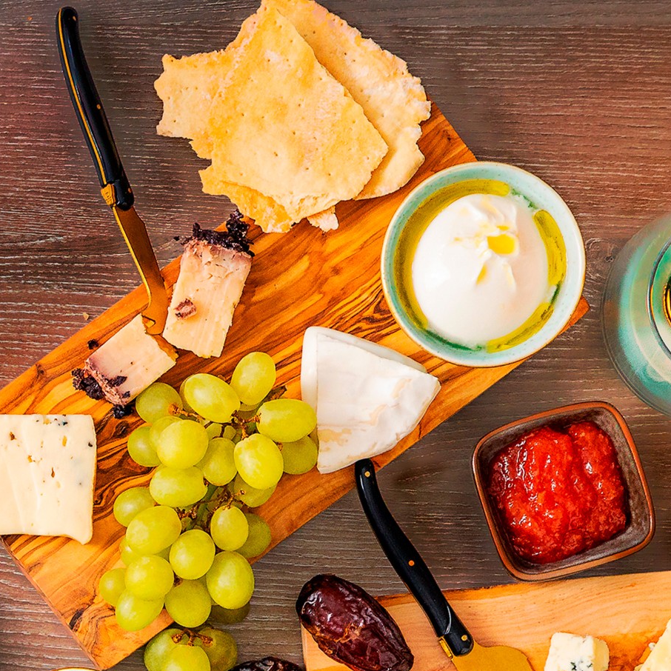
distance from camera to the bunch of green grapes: 56.0 centimeters
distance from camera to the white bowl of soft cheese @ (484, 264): 52.9 centimeters
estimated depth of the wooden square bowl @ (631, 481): 57.0 centimeters
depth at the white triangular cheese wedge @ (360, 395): 56.4 centimeters
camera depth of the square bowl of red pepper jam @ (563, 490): 56.0 centimeters
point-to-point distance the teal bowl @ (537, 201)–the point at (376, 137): 7.7 centimeters
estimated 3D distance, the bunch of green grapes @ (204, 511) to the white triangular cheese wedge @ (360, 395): 8.8 centimeters
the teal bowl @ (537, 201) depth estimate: 55.2 centimeters
